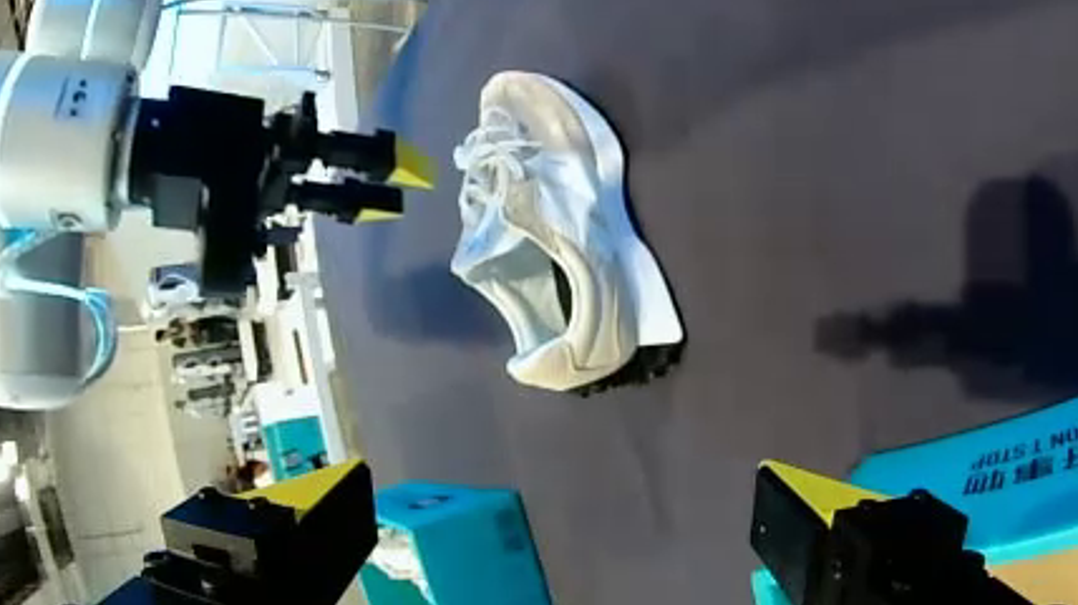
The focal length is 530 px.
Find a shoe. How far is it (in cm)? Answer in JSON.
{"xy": [555, 243], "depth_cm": 35.6}
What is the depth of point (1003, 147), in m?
0.205
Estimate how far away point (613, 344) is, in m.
0.360
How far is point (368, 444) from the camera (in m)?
1.002
